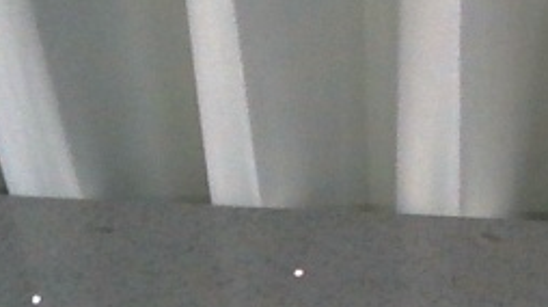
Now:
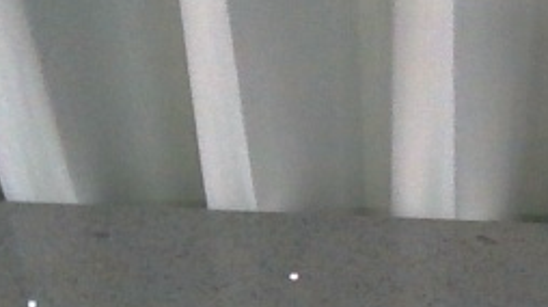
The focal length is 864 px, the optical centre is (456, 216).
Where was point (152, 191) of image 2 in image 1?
[155, 186]
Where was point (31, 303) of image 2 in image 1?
[35, 298]
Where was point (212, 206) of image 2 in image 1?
[216, 202]
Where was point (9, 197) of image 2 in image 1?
[13, 192]
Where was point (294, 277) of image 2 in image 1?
[299, 274]
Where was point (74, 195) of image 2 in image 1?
[78, 190]
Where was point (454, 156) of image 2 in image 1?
[459, 153]
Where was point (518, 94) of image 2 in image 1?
[524, 91]
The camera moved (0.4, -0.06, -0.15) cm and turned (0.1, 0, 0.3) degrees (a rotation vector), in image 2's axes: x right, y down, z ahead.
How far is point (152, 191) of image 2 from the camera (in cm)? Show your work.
Same point in image 1: (155, 186)
Lens distortion: small
With the camera's turn undone = (155, 186) rotated by (-0.1, 0, -0.3) degrees = (155, 189)
Parallax in x = 155 − 152 = 3 px, too small to triangulate
Depth ≈ 70.7 cm
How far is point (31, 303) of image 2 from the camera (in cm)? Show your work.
Same point in image 1: (35, 298)
Lens distortion: small
With the camera's turn undone = (35, 298) rotated by (-0.1, 0, -0.3) degrees = (35, 302)
Parallax in x = 35 − 31 = 4 px, too small to triangulate
Depth ≈ 55.4 cm
